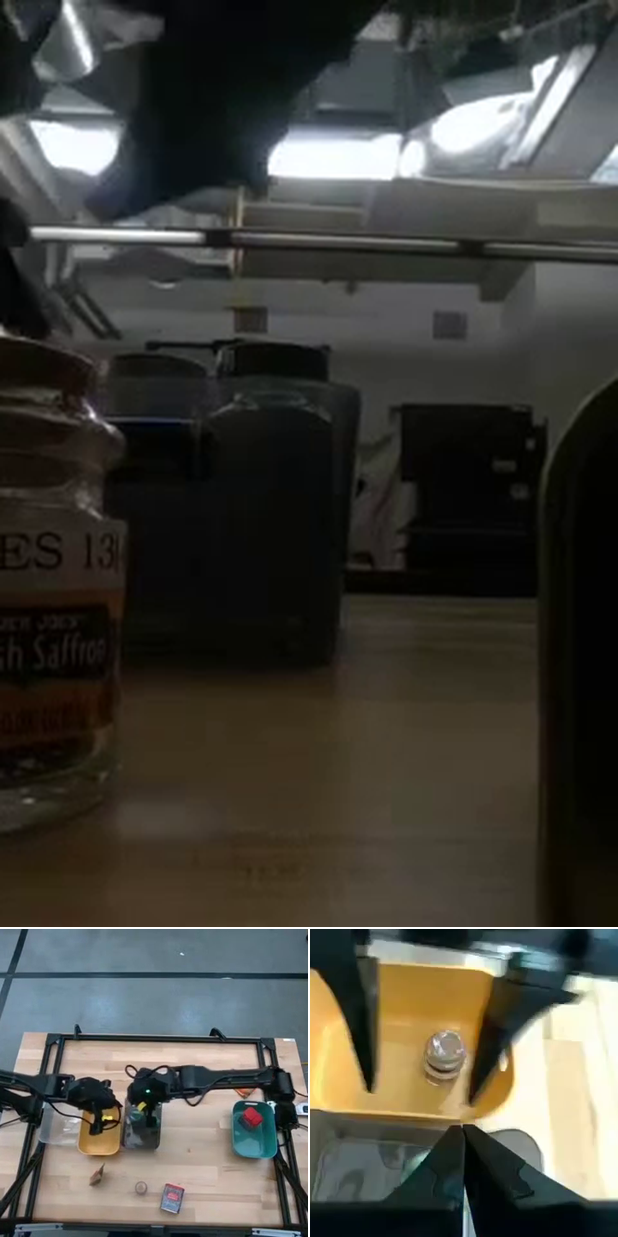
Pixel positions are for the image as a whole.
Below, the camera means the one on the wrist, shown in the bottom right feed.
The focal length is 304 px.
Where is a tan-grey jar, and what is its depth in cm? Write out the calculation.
Pixel: (444, 1054)
Edge pixels: (445, 1030), (445, 1080)
Size in the image = 1080 - 1030 = 50 px
True size ≈ 4.9 cm
Distance from the camera = focal length × true size / size in the image = 304 × 4.9 / 50 = 29.8 cm
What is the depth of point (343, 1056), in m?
0.335
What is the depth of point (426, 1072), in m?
0.324
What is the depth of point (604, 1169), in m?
0.319
